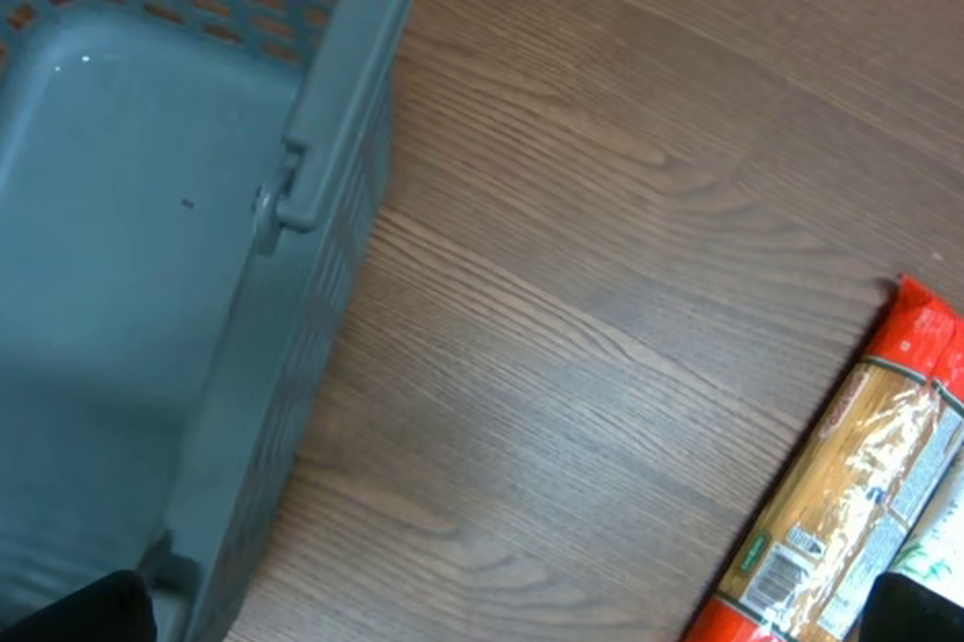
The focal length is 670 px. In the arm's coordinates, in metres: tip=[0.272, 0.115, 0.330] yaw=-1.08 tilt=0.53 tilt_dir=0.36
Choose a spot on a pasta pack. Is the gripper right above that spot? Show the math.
Pasta pack: at (834, 523)
Going straight down, the gripper lands at: (453, 463)
Error right in the picture ~ 0.232 m
Error up in the picture ~ -0.032 m
Picture right, in the arm's axes = (cos(yaw), sin(yaw)) = (cos(-1.08), sin(-1.08)) = (0.471, -0.882)
Picture up, in the arm's axes = (-sin(yaw), cos(yaw)) = (0.882, 0.471)
Move = error right * picture right + error up * picture up = 0.232 * (0.471, -0.882) + (-0.032) * (0.882, 0.471) = (0.081, -0.220) m
Target = tip + move = (0.272, 0.115) + (0.081, -0.220) = (0.353, -0.105) m
Distance to move = sqrt(0.081**2 + (-0.220)**2) = 0.234 m
Lined up (within 0.02 m)? 0.234 >= 0.02, so no
